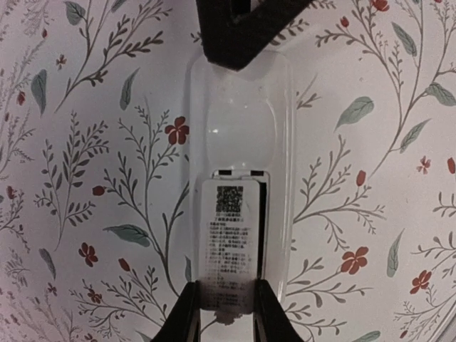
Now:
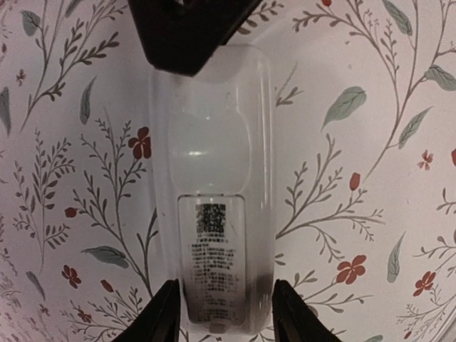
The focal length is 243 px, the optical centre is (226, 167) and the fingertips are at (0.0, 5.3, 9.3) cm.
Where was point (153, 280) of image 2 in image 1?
[172, 260]
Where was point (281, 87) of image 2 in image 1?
[303, 92]
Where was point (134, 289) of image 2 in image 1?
[151, 268]
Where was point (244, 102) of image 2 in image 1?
[272, 96]
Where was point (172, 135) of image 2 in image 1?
[212, 120]
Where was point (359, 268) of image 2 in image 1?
[362, 260]
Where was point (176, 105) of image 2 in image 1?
[216, 94]
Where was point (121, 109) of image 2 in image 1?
[161, 99]
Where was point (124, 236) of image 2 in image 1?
[149, 216]
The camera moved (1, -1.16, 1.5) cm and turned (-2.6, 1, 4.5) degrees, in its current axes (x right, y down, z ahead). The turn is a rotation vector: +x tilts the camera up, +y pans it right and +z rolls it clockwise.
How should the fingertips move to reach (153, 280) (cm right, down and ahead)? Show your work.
In image 1: (172, 260)
Lens distortion: too large to triangulate
Estimated depth ≈ 11.9 cm
Right of the camera ≈ -3.9 cm
Down from the camera ≈ 6.2 cm
From the fingertips = (right, down, depth) - fingertips = (-3.9, 6.2, 11.9) - (0.0, 5.3, 9.3) = (-3.9, 0.9, 2.6) cm
Between the fingers? no
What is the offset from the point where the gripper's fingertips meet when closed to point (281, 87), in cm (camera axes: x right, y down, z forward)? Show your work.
In image 1: (303, 92)
Lens distortion: too large to triangulate
Estimated depth ≈ 9.8 cm
Right of the camera ≈ 2.4 cm
Down from the camera ≈ -3.4 cm
From the fingertips = (right, down, depth) - fingertips = (2.4, -3.4, 9.8) - (0.0, 5.3, 9.3) = (2.4, -8.7, 0.5) cm
Between the fingers? no
